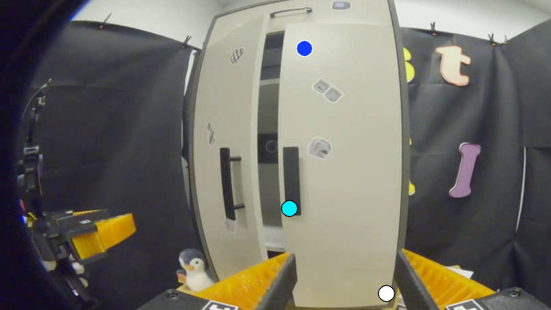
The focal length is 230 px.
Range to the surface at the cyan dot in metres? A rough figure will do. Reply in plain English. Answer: Close to 0.42 m.
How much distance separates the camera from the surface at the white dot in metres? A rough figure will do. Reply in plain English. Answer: The depth is 0.38 m.
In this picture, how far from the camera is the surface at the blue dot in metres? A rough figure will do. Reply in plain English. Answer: About 0.43 m.
